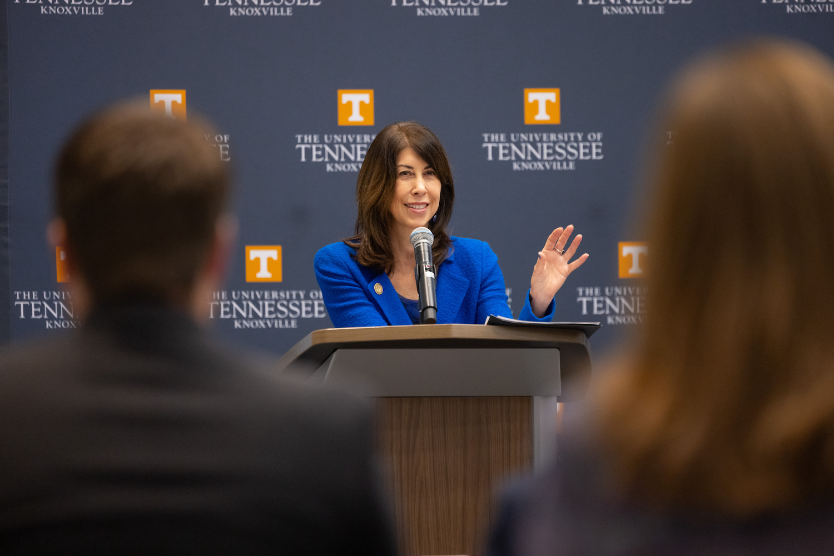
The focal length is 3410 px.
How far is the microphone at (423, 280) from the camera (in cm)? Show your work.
Edges: (421, 227), (426, 323)
Real size across the line of sight ≈ 21.5 cm
Size in pixels = √((426 − 421)² + (323 − 227)²) = 96 px
Depth = focal length × real size / size in pixels = 3410 × 21.5 / 96 = 763.7 cm
